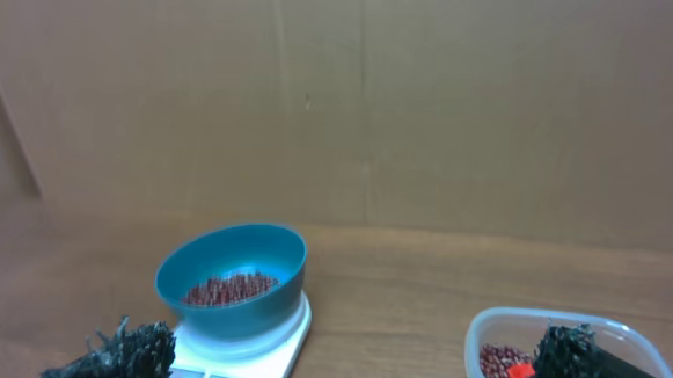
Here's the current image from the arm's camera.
What distance along the pointing axis separates the jaws from the blue bowl at <243, 248>?
=> 36.7cm
Q: how far are the fingertips from the white scale at <231, 372>?
=> 34.8cm
To get my fingers lined up with the blue bowl at <243, 248>, which way and how far do I move sideways?
=> 15.8cm to the left
